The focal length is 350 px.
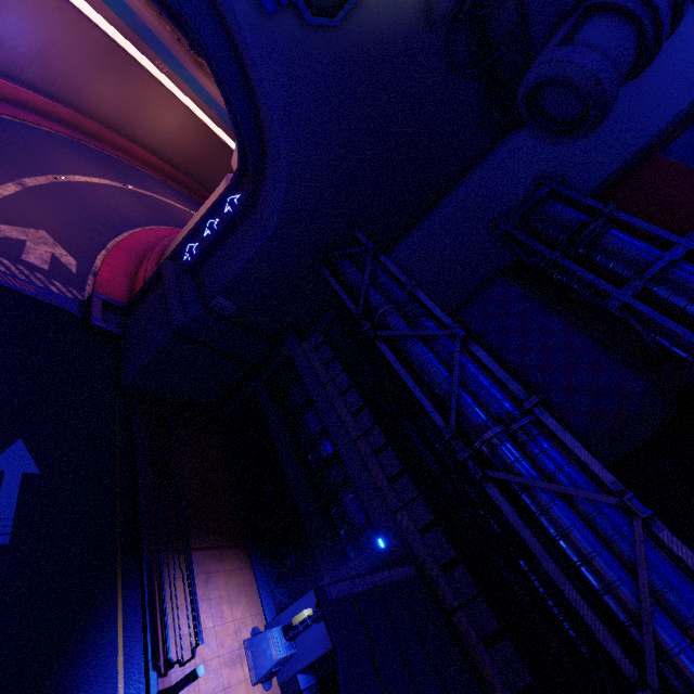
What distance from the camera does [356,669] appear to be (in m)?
5.40

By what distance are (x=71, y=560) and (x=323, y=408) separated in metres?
7.93

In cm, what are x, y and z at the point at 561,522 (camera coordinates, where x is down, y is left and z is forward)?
(343, -420, 680)

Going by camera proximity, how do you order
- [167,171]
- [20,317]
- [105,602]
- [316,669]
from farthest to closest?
[167,171], [20,317], [316,669], [105,602]

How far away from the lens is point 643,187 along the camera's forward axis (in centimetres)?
1345

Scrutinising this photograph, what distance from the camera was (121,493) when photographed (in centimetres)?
1073

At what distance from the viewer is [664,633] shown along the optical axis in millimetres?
5586

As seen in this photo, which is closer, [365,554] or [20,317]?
[365,554]

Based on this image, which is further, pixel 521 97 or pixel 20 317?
pixel 20 317

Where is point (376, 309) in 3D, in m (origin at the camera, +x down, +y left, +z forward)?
(-1.23, -0.98, 11.42)

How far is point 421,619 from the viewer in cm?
744

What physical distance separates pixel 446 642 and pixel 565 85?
14.5m

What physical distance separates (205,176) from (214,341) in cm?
4132

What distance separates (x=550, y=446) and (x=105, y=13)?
37.8 meters

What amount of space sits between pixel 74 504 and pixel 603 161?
21.3 metres

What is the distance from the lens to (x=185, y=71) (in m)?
32.5

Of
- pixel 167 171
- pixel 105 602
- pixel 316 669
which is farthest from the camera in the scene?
pixel 167 171

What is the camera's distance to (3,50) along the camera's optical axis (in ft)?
71.2

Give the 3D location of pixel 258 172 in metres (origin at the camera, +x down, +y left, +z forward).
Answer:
(-6.67, 3.39, 13.30)

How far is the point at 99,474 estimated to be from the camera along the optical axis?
1062cm

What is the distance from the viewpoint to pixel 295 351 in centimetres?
1484

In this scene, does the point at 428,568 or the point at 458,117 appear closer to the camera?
the point at 428,568

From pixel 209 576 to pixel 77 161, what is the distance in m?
30.1
